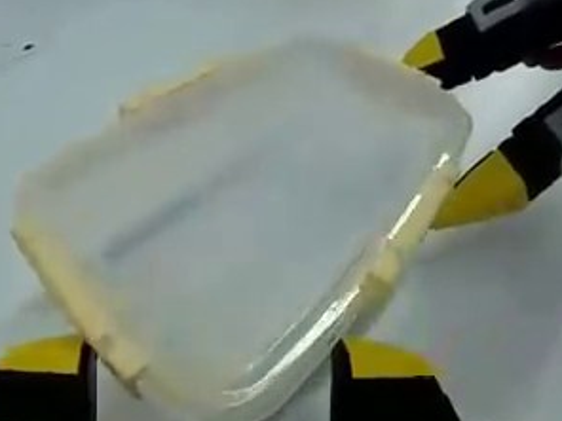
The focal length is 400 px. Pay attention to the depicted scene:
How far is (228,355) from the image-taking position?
130 mm

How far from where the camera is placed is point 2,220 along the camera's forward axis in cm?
18.5

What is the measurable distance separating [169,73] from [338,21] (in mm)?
210

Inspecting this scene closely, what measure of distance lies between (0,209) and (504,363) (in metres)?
0.278

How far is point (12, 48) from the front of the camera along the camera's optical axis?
32.8cm

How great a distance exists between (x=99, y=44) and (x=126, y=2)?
12.6 centimetres

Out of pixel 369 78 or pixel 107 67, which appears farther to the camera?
pixel 107 67

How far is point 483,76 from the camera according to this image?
18.6cm

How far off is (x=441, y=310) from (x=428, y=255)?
3.3cm

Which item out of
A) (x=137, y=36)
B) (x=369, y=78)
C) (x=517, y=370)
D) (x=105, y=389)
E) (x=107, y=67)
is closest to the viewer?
(x=105, y=389)

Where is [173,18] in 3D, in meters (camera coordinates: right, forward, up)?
(-0.112, 0.385, 0.206)

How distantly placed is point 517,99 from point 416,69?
22.1 cm

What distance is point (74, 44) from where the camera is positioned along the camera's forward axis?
0.332 metres

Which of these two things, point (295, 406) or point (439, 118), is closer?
point (295, 406)

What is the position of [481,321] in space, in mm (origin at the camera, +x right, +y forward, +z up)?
(100, 176, -57)

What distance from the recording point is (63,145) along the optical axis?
0.763 feet

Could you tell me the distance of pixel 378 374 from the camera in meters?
0.093

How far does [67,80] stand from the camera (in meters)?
0.286

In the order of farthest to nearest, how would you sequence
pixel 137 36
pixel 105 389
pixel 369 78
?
pixel 137 36, pixel 369 78, pixel 105 389

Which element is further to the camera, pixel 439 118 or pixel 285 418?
pixel 439 118

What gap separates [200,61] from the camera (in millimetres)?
319

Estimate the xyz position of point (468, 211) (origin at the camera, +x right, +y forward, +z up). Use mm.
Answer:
(78, 155, -3)

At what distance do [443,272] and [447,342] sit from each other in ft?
0.130
